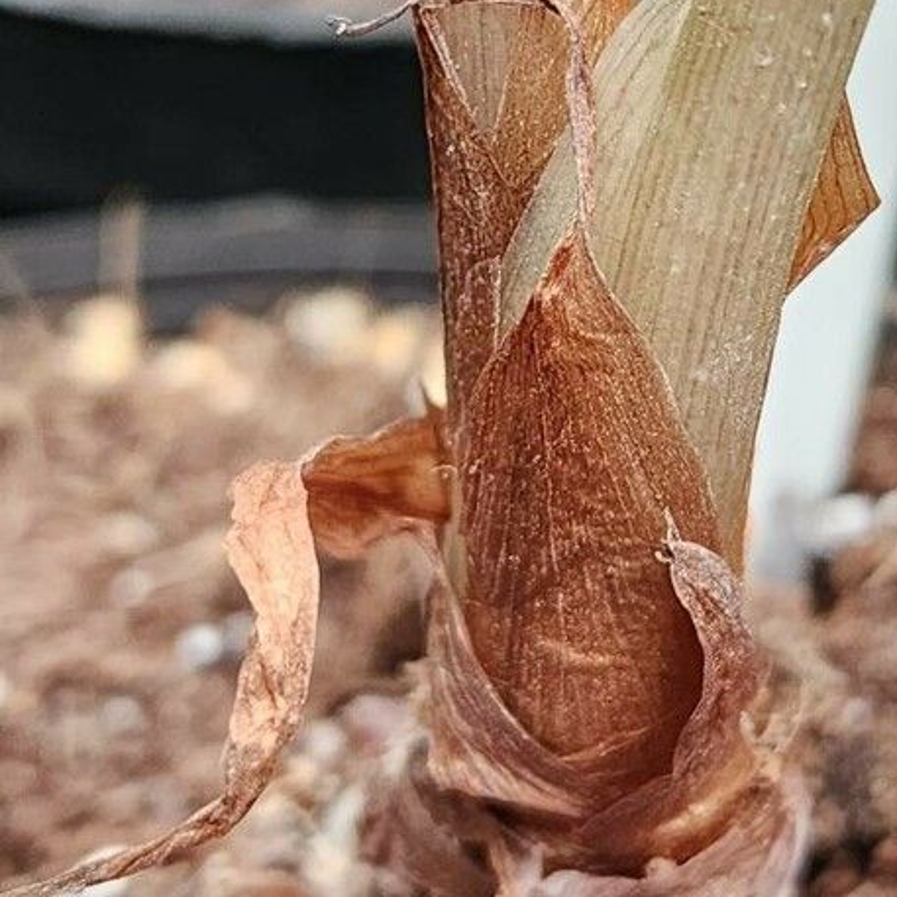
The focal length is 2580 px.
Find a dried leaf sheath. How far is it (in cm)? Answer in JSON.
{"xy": [581, 532], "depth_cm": 16.4}
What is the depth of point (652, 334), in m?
0.162
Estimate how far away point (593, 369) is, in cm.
15.7
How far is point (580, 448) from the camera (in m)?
0.161
